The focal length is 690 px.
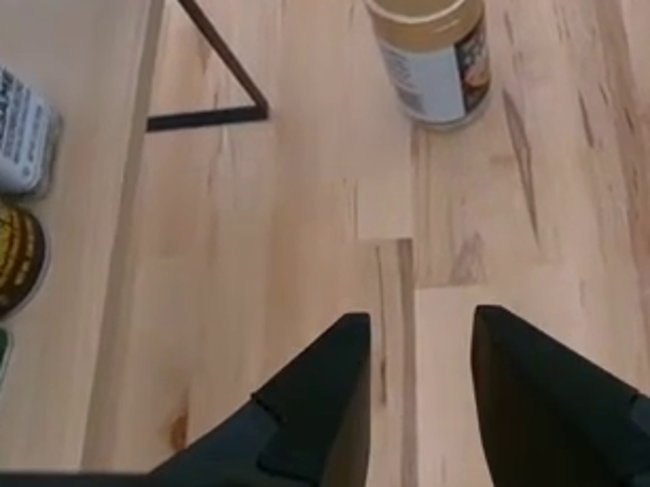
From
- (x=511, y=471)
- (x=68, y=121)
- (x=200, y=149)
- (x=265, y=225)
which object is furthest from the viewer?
(x=200, y=149)

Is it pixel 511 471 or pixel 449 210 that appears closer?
pixel 511 471

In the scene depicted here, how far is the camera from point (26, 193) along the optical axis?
28.3 cm

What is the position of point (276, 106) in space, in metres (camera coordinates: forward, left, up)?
(0.456, 0.032, 0.091)

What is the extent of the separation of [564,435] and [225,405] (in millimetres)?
344

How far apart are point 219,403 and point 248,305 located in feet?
0.191

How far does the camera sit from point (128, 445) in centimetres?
40.4

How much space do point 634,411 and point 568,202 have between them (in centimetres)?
33.1

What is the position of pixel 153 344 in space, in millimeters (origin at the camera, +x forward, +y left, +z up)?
(422, 103, -61)

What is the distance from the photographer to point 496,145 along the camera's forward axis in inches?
15.93

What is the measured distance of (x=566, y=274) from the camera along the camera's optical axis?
1.208 ft

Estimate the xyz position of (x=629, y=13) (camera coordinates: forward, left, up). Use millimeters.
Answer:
(410, -189, 142)

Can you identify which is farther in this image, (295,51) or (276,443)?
(295,51)

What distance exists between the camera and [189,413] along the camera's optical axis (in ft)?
1.314

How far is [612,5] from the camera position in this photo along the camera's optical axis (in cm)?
41.5

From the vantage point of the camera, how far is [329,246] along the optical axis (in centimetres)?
41.2

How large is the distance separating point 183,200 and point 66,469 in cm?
22.8

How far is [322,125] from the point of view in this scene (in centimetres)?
44.1

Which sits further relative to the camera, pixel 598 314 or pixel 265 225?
pixel 265 225

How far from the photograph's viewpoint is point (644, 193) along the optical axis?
37.1 cm

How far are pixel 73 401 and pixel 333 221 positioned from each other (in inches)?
7.86

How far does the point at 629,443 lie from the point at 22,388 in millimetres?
250

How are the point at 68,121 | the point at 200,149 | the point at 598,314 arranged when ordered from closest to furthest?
the point at 68,121, the point at 598,314, the point at 200,149
